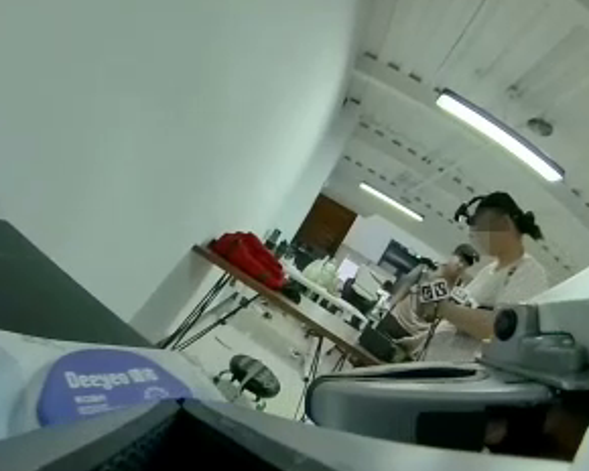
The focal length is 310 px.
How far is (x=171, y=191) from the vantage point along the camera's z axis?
763 mm

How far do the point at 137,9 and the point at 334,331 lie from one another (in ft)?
4.266

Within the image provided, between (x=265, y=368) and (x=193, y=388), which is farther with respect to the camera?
(x=265, y=368)

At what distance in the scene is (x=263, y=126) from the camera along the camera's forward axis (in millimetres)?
1234

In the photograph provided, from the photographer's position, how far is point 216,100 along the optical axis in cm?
74.1

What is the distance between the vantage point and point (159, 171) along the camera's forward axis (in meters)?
0.650

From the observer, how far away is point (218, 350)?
2200 mm

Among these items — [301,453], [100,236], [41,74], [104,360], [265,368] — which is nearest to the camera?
[301,453]

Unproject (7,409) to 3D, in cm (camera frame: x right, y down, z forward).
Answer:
(-13.5, 9.0, 9.2)

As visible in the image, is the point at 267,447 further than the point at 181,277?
No

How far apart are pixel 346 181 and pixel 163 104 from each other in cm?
439.3

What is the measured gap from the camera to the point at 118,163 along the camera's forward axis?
1.618ft

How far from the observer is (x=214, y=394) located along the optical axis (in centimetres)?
22.7

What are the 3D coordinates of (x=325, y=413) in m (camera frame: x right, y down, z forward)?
(0.018, 0.077, 0.129)

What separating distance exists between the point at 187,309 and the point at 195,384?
4.989 feet

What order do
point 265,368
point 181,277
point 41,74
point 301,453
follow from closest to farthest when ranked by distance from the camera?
point 301,453 < point 41,74 < point 181,277 < point 265,368

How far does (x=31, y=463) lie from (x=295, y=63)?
4.598ft

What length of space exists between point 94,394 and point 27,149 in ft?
1.117

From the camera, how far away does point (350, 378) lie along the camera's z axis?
0.138 m

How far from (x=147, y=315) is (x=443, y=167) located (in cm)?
429.4

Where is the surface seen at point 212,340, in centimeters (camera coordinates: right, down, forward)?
(-60.3, 82.3, 226.0)

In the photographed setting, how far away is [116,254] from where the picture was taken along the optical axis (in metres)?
0.645

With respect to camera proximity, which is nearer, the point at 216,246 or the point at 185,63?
the point at 185,63
